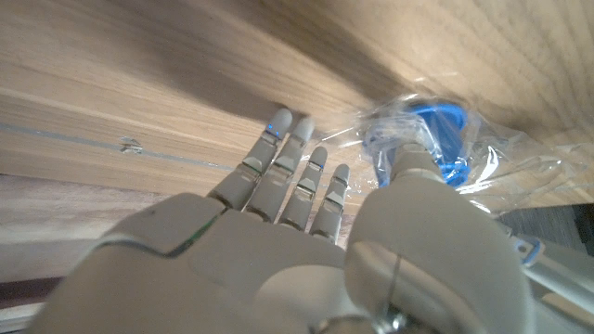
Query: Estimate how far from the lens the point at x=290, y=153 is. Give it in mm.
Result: 114 millimetres.
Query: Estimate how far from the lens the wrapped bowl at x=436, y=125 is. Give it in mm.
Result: 123 millimetres.
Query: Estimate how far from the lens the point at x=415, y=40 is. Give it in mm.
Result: 84 millimetres.
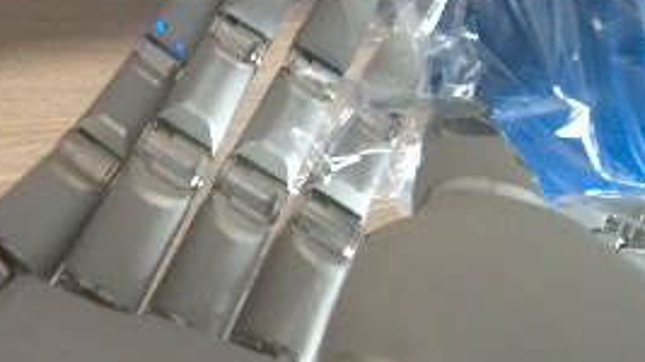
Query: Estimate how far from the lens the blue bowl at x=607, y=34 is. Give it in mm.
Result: 143 millimetres.
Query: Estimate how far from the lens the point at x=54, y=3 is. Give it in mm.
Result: 115 millimetres.
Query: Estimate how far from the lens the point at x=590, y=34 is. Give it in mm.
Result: 143 millimetres.
